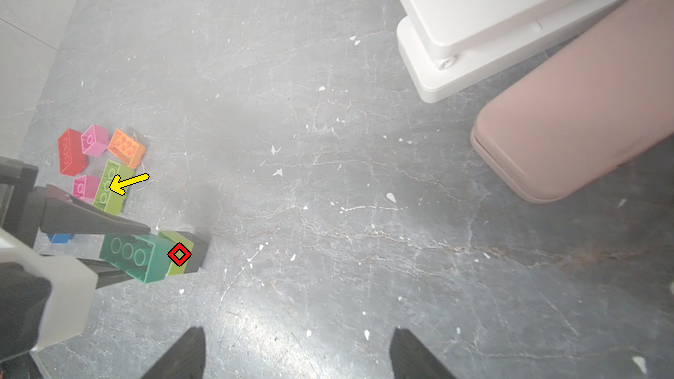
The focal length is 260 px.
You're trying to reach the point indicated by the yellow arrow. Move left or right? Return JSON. {"estimate": "left"}
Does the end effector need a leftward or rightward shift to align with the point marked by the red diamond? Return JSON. {"estimate": "left"}
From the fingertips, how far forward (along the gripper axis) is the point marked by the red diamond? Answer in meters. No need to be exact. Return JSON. {"estimate_m": 0.14}
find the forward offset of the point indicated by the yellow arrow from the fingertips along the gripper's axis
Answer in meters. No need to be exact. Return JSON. {"estimate_m": 0.24}
